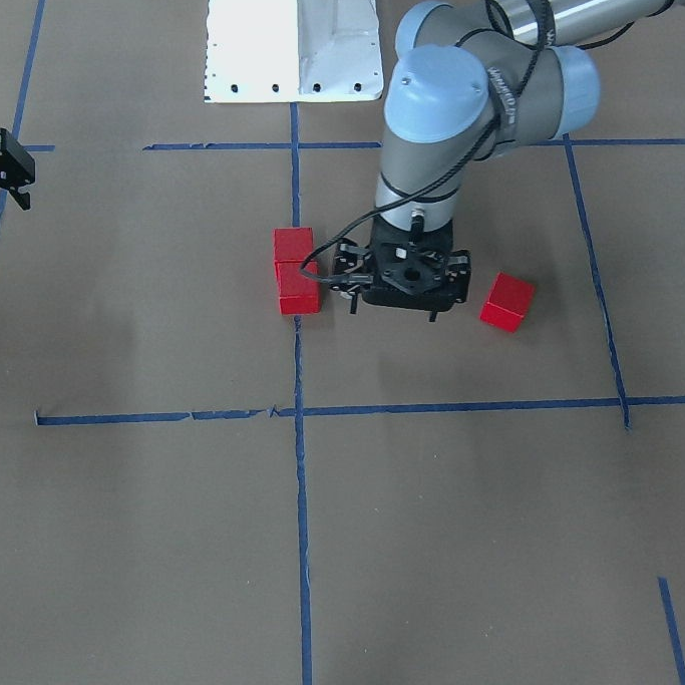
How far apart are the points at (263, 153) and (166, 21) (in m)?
0.30
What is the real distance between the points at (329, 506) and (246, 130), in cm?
55.1
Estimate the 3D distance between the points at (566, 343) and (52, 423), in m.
0.64
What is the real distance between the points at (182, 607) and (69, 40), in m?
0.84
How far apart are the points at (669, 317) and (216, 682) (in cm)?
70.7
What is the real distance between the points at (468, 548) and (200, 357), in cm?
39.2
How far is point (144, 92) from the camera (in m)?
1.02
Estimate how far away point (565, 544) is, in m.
0.78
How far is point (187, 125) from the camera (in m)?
1.01
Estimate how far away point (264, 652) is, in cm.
72.7
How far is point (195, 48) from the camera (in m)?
1.06
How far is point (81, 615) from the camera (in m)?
0.73
